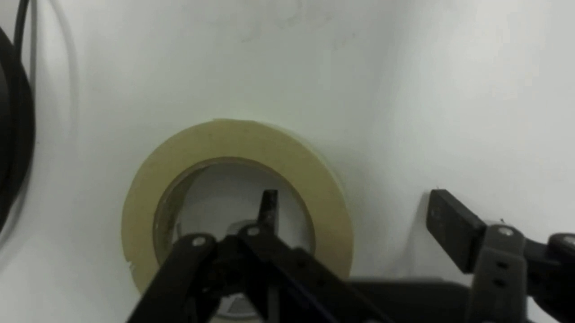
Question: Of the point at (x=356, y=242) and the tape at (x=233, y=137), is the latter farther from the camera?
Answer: No

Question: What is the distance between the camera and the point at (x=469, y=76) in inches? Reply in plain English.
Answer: 5.9 inches.

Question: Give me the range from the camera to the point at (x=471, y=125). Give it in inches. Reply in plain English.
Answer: Depth: 6.0 inches.

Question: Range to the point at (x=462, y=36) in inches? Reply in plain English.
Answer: About 5.8 inches.

